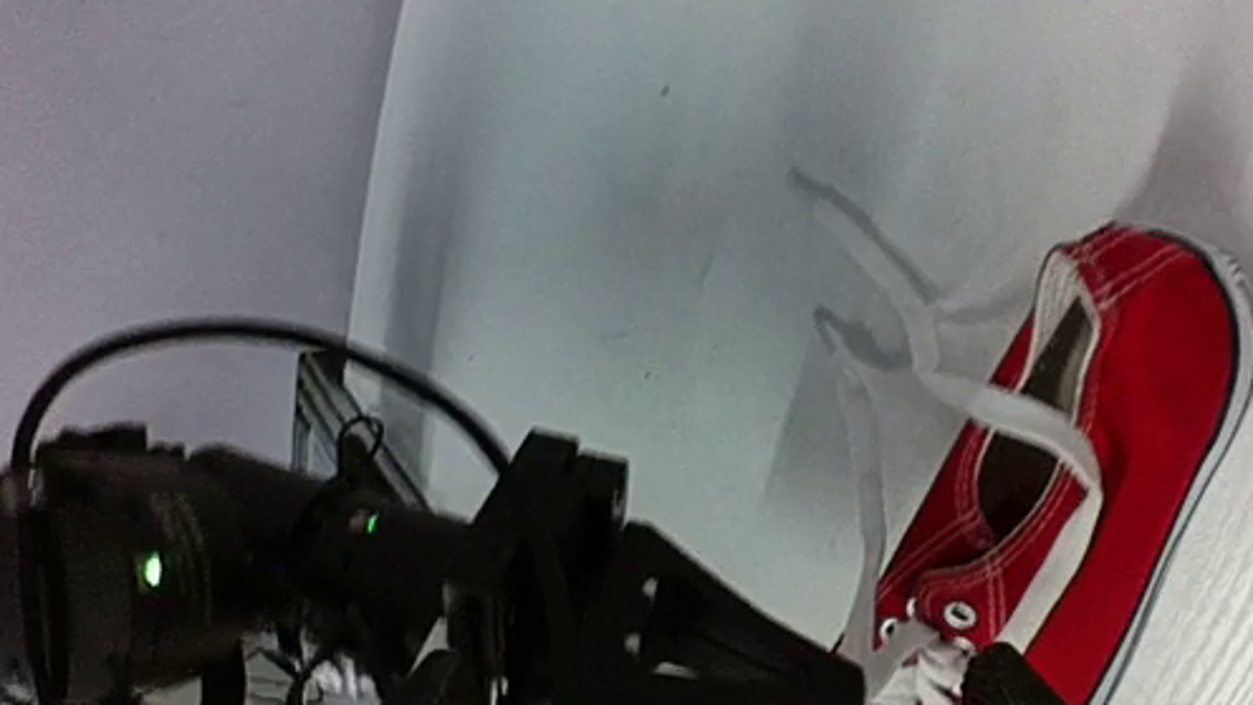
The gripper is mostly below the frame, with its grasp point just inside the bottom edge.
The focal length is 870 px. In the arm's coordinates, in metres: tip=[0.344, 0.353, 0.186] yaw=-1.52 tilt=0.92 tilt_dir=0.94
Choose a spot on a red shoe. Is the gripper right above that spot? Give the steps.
Red shoe: at (1039, 539)
Going straight down, the gripper lands at: (741, 684)
Gap right in the image ≈ -0.025 m (measured parallel to the ground, though from here the point appears right of the landing spot)
Gap up in the image ≈ -0.016 m (measured parallel to the ground, though from here the point appears above the landing spot)
Image right, in the arm's axes = (cos(yaw), sin(yaw)) = (cos(-1.52), sin(-1.52)) = (0.051, -0.999)
Image up, in the arm's axes = (-sin(yaw), cos(yaw)) = (0.999, 0.051)
Move = gap right × image right + gap up × image up = -0.025 × (0.051, -0.999) + (-0.016) × (0.999, 0.051) = (-0.017, 0.024) m
Target = tip + move = (0.344, 0.353) + (-0.017, 0.024) = (0.327, 0.377) m
Length of the move = √((-0.017)² + 0.024²) = 0.029 m
Lined up (within 0.02 m)? 0.029 ≥ 0.02, so no
